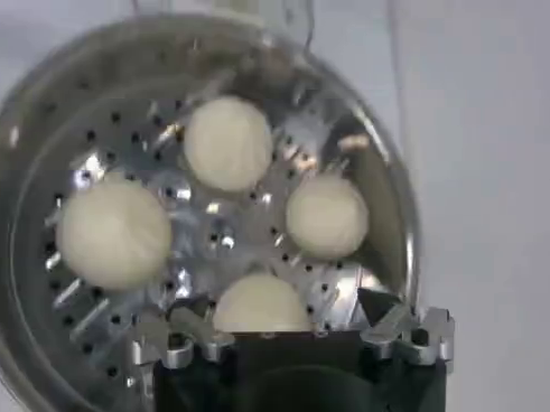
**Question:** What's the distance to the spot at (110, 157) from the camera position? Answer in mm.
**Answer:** 284 mm or so.

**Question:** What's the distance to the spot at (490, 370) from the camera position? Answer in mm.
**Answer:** 522 mm or so.

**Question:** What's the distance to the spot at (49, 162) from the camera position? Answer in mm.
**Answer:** 263 mm or so.

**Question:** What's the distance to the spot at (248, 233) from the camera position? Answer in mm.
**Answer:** 306 mm or so.

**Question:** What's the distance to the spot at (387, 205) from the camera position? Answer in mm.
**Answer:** 304 mm or so.

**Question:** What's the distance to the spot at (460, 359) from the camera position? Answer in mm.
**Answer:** 508 mm or so.

